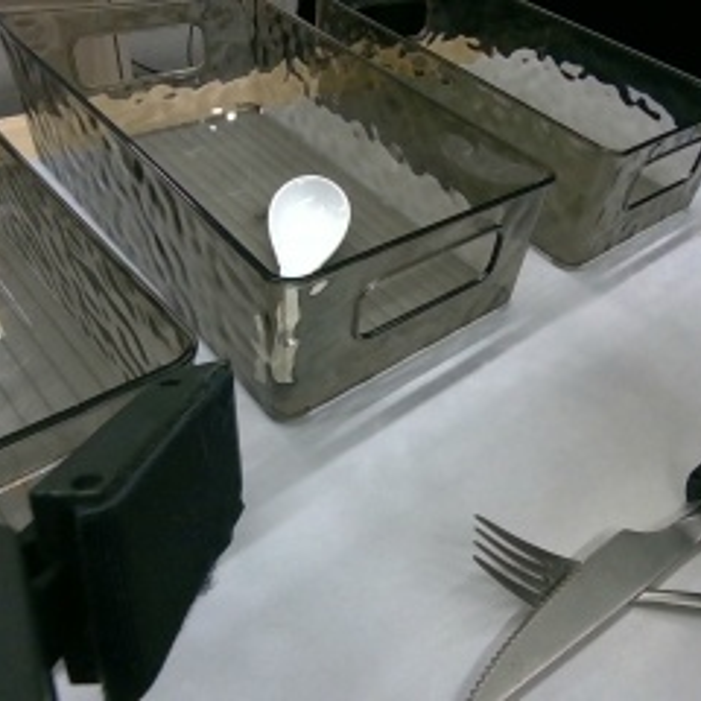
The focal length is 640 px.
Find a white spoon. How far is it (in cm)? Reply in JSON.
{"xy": [308, 211], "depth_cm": 33.5}
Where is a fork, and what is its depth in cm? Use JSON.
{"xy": [524, 565], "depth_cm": 22.9}
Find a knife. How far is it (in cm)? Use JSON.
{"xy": [635, 562], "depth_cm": 23.1}
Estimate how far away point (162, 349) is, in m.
0.206
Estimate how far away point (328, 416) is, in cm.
26.8
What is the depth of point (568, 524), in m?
0.248
